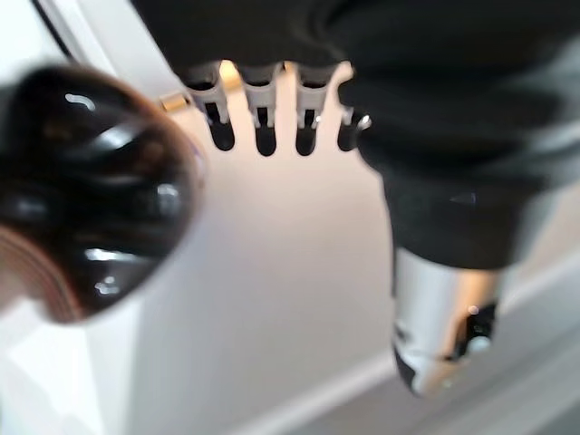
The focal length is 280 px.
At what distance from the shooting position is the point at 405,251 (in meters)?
0.067

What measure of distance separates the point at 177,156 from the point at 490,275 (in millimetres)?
139

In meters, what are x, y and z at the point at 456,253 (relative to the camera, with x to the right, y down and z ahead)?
(0.033, 0.004, 0.059)

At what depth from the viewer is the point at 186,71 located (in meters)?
0.094

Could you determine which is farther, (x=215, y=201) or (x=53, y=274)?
(x=215, y=201)

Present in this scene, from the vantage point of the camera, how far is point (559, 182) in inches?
1.87

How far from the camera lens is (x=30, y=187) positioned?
0.115 meters

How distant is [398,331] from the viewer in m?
0.081

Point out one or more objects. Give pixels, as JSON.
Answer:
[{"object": "bottle", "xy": [86, 191]}]

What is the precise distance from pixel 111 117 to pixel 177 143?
29 millimetres

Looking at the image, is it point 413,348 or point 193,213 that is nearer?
point 413,348

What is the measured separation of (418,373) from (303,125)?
128 mm

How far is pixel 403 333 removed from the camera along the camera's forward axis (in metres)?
0.079

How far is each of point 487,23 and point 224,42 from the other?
5.5cm

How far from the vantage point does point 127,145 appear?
0.425 ft

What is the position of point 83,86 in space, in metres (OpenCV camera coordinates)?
(-0.092, -0.064, 0.123)

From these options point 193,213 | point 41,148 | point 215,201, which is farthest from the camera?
point 215,201

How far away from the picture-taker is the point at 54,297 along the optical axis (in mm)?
121
